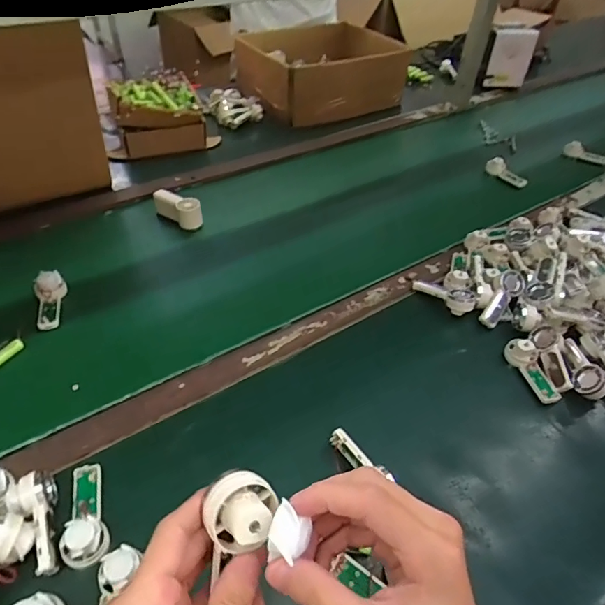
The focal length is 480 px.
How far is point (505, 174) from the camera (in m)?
1.004
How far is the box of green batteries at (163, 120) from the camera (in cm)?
99.1
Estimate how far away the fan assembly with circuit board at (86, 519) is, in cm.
45.3
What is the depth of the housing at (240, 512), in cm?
26.2
